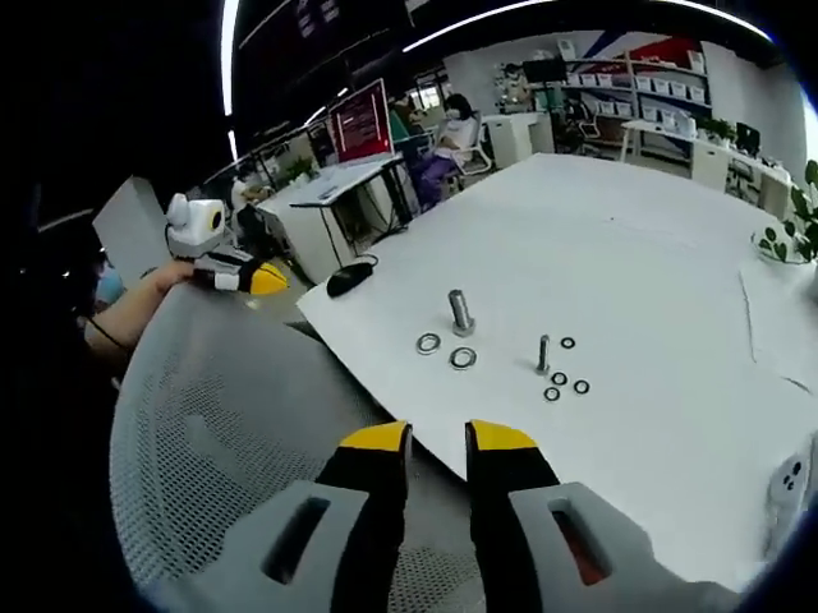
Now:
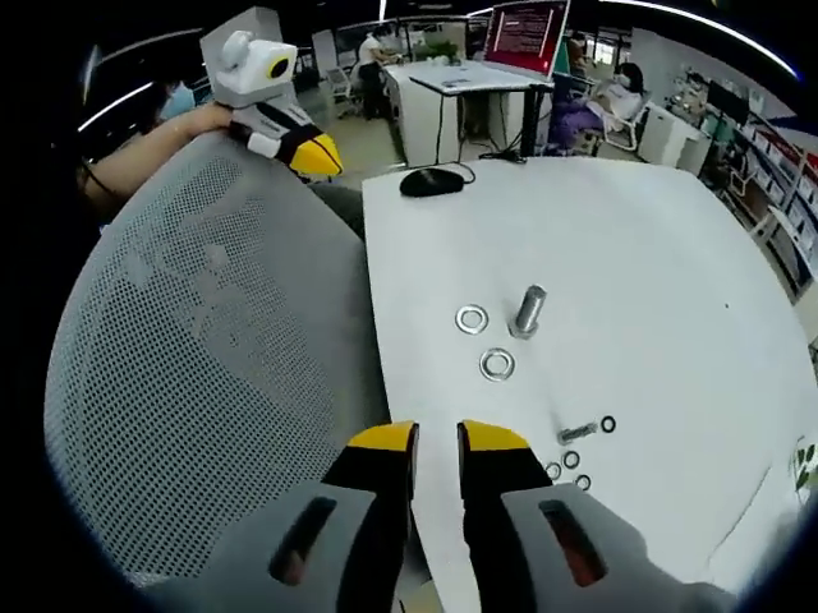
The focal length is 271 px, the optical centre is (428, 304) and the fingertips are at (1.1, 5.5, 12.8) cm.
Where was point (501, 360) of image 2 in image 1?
[464, 355]
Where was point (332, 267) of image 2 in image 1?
[310, 365]
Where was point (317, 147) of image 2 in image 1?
[265, 273]
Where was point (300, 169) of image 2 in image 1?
[259, 293]
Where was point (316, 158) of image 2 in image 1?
[268, 281]
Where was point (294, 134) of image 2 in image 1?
[245, 268]
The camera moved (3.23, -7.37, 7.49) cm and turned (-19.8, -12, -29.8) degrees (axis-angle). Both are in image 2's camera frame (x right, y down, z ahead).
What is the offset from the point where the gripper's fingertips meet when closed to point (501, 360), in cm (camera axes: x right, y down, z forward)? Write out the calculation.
Same point in image 1: (464, 355)
Lens distortion: small
With the camera's turn undone = (464, 355) rotated by (19.8, 12, 29.8) degrees = (514, 291)
Parallax in y = 291 − 360 = -69 px
Pixels from centre = 291 − 304 = -13 px
Depth = (focal length × move down − pixels from centre × move ahead) / parallax = (271 × (-7.37) − (-13) × 7.49) / (-69) = (-1997.27 − (-97.37)) / (-69) = -1899.9 / (-69) = 27.5 cm
Right of the camera ≈ 7.8 cm
Down from the camera ≈ 6.0 cm
From the fingertips = (right, down, depth) − fingertips = (7.8, 6.0, 27.5) − (1.1, 5.5, 12.8) = (6.7, 0.5, 14.7) cm
Would the fingertips close on that exact spot? no
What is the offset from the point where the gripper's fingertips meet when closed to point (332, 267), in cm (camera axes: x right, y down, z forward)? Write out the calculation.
Same point in image 1: (310, 365)
Lens distortion: too large to triangulate
Depth ≈ 30.4 cm
Right of the camera ≈ -11.3 cm
Down from the camera ≈ -4.4 cm
From the fingertips = (right, down, depth) − fingertips = (-11.3, -4.4, 30.4) − (1.1, 5.5, 12.8) = (-12.4, -9.9, 17.6) cm
Would the fingertips close on that exact spot? no
